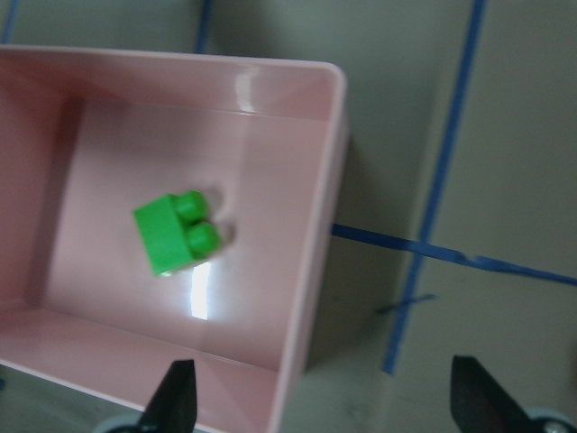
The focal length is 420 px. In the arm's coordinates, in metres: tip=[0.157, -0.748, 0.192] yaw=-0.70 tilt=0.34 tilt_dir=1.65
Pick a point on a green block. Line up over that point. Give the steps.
Green block: pixel (177, 241)
Where the gripper would land: (363, 314)
Error right in the picture ≈ -0.147 m
Error up in the picture ≈ 0.063 m
Picture right, in the arm's axes = (cos(yaw), sin(yaw)) = (cos(-0.70), sin(-0.70)) = (0.765, -0.644)
Picture up, in the arm's axes = (-sin(yaw), cos(yaw)) = (0.644, 0.765)
Move = error right · picture right + error up · picture up = -0.147 · (0.765, -0.644) + 0.063 · (0.644, 0.765) = (-0.072, 0.143) m
Goal = tip + move = (0.157, -0.748) + (-0.072, 0.143) = (0.085, -0.605) m
Length of the move = √((-0.072)² + 0.143²) = 0.160 m
Lined up before the move (within 0.02 m)? 0.160 ≥ 0.02, so no
